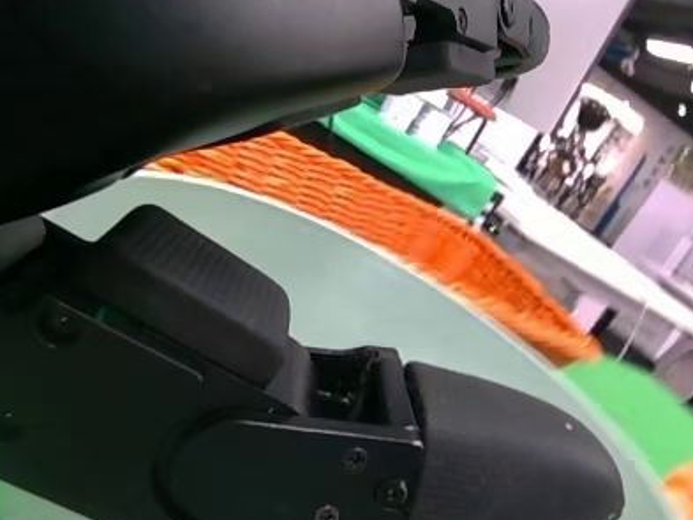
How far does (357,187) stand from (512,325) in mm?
176

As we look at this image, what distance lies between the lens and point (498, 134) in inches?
93.60

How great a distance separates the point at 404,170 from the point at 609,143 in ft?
16.729

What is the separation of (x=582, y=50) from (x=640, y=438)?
98.6 cm

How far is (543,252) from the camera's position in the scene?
119.0cm

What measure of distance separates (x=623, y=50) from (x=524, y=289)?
583.8 cm

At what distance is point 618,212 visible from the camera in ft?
19.112

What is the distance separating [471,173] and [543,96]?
477 mm

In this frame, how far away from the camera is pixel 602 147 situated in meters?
5.585

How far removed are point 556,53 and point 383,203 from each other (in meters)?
1.080

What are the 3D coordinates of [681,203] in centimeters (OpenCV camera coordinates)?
(296.7, -50.3, 583.3)

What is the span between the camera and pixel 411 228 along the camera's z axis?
496 mm

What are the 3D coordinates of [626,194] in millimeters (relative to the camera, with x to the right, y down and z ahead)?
(2434, -569, 5777)

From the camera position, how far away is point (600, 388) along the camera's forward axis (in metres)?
0.647

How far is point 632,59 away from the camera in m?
5.588

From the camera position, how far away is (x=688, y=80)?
18.439ft

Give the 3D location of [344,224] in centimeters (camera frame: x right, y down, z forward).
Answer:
(0.0, -2.4, 46.7)

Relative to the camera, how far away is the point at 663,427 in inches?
25.19
